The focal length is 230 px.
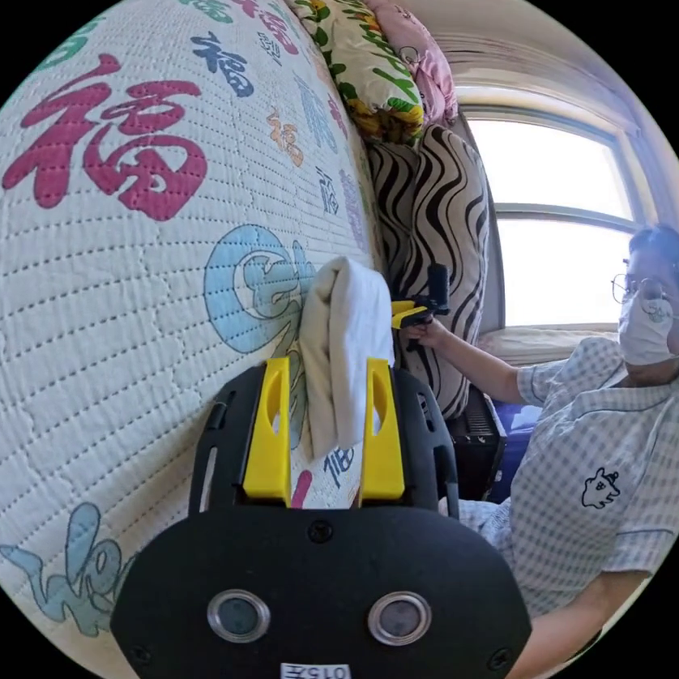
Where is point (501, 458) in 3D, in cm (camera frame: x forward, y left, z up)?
(62.5, -58.7, -41.0)

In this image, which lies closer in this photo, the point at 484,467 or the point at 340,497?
the point at 340,497

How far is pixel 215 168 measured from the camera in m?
0.103

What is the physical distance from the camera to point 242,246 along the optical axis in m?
0.128

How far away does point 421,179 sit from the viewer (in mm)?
683

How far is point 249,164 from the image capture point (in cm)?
13.1

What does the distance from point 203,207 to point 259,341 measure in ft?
0.290

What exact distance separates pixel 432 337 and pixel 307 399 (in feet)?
1.394

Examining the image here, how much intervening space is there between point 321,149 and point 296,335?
301 mm

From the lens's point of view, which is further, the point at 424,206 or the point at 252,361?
the point at 424,206

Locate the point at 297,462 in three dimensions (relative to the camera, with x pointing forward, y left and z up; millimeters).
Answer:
(172, 34, -103)

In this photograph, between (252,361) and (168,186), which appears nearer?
(168,186)

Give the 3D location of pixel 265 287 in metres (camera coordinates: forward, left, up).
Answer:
(0.148, 0.050, 0.036)

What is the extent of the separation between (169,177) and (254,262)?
0.075 metres

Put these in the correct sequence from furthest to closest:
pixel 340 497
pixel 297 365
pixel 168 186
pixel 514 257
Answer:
pixel 514 257 > pixel 340 497 > pixel 297 365 > pixel 168 186

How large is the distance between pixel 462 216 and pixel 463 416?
2.386 feet

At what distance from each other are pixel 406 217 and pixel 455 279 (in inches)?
14.49

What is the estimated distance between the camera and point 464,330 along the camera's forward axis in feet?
2.292

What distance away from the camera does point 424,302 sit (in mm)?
472

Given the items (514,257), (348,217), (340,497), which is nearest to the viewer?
(340,497)

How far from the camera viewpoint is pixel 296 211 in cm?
19.2

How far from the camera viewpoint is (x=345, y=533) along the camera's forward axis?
0.043 meters

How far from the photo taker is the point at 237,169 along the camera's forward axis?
0.392 ft
